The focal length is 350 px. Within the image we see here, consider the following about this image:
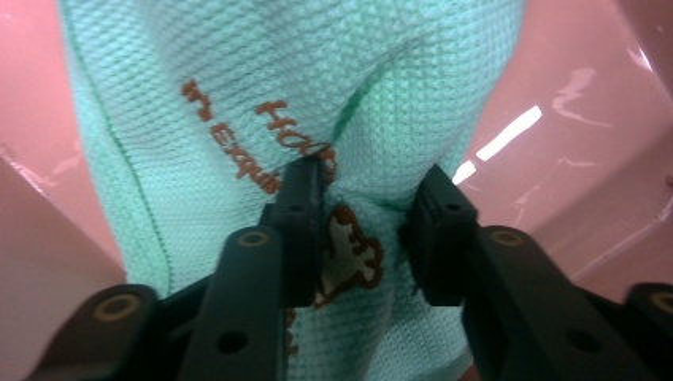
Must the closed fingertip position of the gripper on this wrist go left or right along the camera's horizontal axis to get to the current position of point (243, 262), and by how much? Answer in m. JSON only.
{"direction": "left", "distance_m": 0.028}

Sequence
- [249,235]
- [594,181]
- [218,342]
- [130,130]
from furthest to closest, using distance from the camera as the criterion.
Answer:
[594,181], [130,130], [249,235], [218,342]

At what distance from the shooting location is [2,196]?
113mm

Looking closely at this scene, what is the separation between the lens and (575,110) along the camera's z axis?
109mm

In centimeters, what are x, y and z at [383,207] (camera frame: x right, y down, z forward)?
(1.2, 0.4, 9.0)

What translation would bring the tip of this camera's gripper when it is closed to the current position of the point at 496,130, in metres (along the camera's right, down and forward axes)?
(0.043, -0.022, 0.001)

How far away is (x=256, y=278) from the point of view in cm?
6.2

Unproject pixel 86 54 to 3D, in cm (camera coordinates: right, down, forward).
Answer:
(-6.3, -3.4, 8.6)

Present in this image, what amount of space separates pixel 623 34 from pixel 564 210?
0.186 feet

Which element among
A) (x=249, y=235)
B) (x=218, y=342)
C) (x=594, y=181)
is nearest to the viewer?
(x=218, y=342)

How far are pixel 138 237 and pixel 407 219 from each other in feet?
0.264

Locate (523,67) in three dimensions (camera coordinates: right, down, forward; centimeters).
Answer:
(5.8, -3.8, 10.6)

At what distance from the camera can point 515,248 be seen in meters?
0.069

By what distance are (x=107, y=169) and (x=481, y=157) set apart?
0.116m

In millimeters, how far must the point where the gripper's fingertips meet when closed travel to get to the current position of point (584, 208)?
77

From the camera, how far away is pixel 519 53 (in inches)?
4.14

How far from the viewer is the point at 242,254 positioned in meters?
0.067

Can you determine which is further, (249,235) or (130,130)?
(130,130)

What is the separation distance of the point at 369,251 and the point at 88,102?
85 millimetres

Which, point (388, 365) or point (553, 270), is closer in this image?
point (553, 270)

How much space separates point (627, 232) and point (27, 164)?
0.693 feet

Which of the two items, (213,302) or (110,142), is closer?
(213,302)

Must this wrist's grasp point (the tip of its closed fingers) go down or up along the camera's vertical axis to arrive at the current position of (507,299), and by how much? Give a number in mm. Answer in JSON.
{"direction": "down", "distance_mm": 17}

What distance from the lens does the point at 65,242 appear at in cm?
12.4

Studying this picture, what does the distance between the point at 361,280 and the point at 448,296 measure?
2.1cm

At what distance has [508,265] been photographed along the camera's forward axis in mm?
64

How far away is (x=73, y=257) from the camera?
12.5cm
